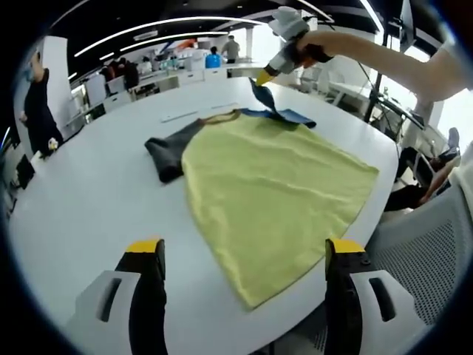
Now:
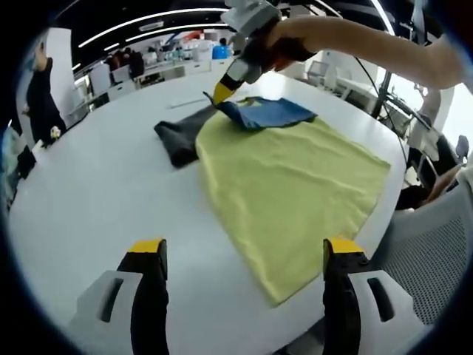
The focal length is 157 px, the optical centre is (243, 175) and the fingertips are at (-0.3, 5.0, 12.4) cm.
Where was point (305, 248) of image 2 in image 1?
[280, 257]
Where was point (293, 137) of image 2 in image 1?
[276, 149]
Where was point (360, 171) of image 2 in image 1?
[345, 179]
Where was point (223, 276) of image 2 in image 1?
[203, 283]
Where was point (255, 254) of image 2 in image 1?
[232, 264]
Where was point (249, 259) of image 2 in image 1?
[226, 269]
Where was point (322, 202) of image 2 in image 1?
[301, 213]
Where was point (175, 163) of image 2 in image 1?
[163, 179]
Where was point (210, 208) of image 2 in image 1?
[192, 221]
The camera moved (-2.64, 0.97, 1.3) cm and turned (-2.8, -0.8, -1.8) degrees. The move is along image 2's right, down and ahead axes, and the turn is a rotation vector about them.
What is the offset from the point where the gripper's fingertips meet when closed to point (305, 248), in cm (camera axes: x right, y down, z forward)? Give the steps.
Same point in image 1: (280, 257)
Lens distortion: too large to triangulate
Depth: about 15.5 cm
Right of the camera: about 7.1 cm
Down from the camera: about 8.2 cm
From the fingertips = (right, down, depth) - fingertips = (7.1, 8.2, 15.5) - (-0.3, 5.0, 12.4) = (7.4, 3.2, 3.1) cm
Is that point where the fingertips would close? no
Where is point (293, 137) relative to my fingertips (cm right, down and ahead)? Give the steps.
Same point in image 1: (276, 149)
Lens distortion: too large to triangulate
Depth: about 30.5 cm
Right of the camera: about 10.2 cm
Down from the camera: about -7.7 cm
From the fingertips = (right, down, depth) - fingertips = (10.2, -7.7, 30.5) - (-0.3, 5.0, 12.4) = (10.5, -12.7, 18.1) cm
Is that point where the fingertips would close? no
